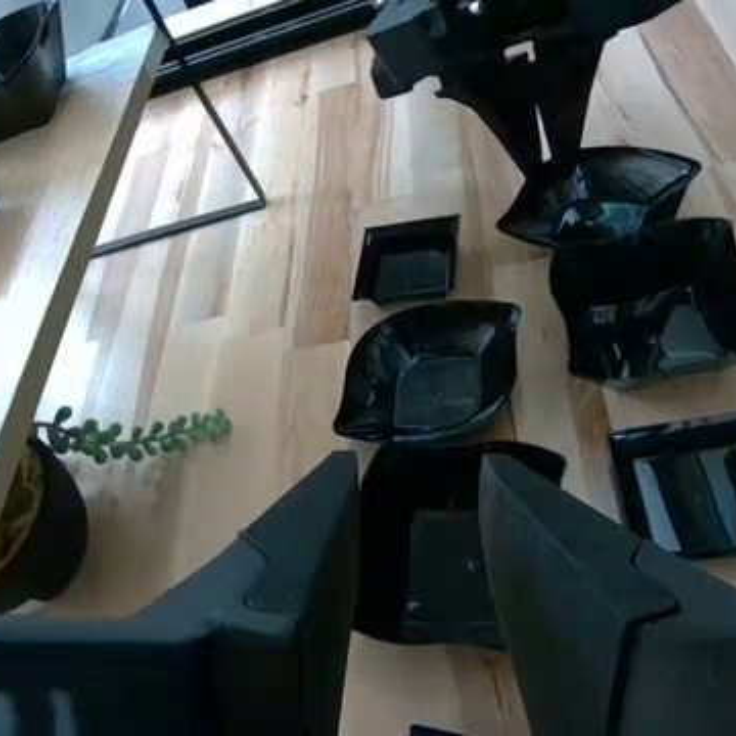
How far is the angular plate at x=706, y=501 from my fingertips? Looks like 8.9 inches.
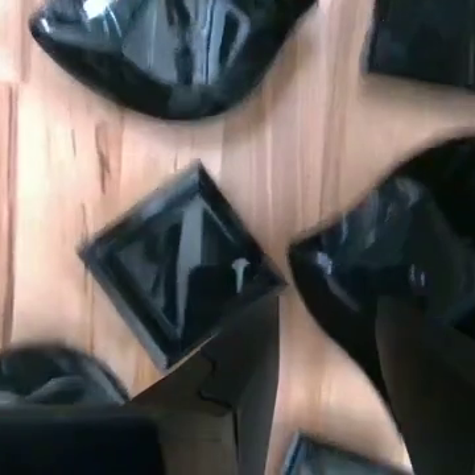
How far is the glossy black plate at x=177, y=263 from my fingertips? Looks like 3.7 inches.
